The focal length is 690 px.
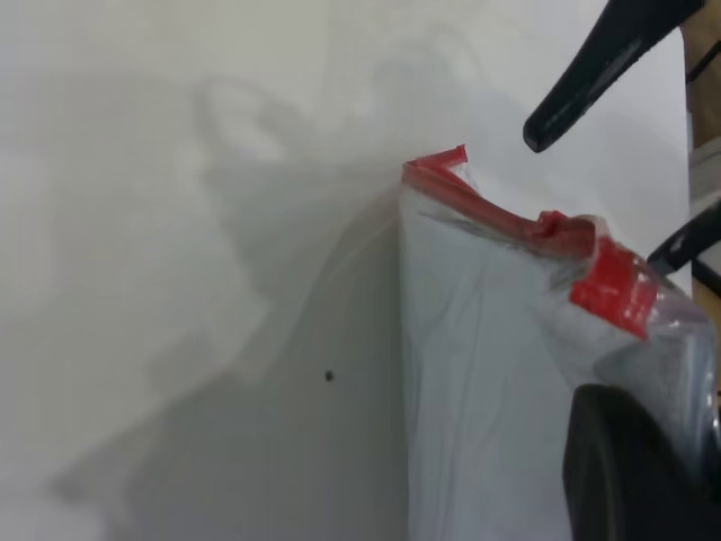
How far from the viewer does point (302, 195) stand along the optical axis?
0.312 m

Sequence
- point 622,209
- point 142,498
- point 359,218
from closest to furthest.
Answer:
point 142,498 < point 359,218 < point 622,209

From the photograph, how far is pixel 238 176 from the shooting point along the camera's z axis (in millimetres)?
295

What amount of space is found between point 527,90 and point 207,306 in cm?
27.7

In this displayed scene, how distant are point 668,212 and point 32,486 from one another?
451mm

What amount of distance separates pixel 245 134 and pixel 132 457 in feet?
0.474

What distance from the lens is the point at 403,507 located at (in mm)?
291

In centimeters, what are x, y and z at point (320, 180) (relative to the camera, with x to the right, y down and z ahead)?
(-2.2, -4.6, 32.1)

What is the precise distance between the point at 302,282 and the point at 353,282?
0.089 ft

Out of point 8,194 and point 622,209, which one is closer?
point 8,194

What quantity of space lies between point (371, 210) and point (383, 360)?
0.075 m

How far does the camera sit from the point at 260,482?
0.847 ft

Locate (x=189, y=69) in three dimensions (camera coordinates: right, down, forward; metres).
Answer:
(-0.076, -0.090, 0.298)

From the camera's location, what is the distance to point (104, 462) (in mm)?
226

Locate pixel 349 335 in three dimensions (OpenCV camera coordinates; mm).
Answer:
(-8, 25, 303)

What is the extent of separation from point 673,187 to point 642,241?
0.084m

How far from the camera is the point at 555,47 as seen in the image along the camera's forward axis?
0.484 m

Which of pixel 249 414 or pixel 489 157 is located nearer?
pixel 249 414

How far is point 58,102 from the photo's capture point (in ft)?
0.849

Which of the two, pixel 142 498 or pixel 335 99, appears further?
pixel 335 99

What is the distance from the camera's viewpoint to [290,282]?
294mm

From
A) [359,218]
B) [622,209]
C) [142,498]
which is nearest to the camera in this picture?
[142,498]

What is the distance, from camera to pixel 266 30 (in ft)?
1.086
